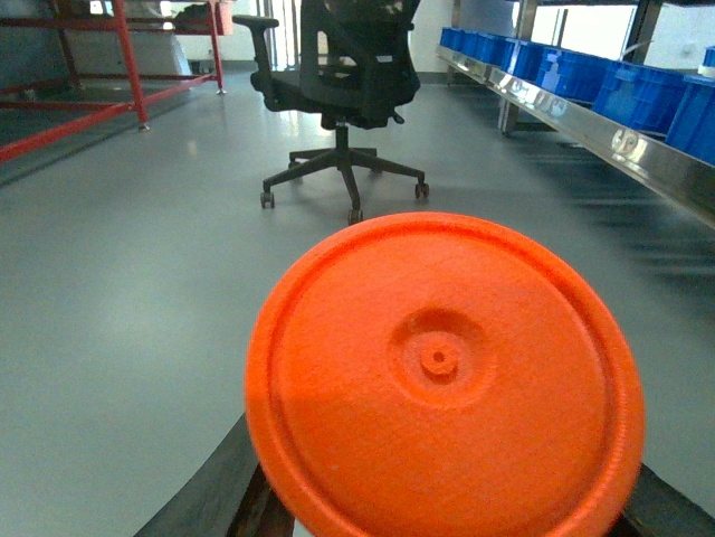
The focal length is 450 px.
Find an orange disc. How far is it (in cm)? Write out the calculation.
Position in the image: (442, 386)
Endpoints: (246, 374), (636, 374)
Apparent size = 636 - 246 = 390 px
True size ≈ 5.5 cm
Depth = focal length * true size / apparent size = 450 * 5.5 / 390 = 6.3 cm
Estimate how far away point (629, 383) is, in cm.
6.3
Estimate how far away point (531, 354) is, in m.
0.064
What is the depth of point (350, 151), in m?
1.753
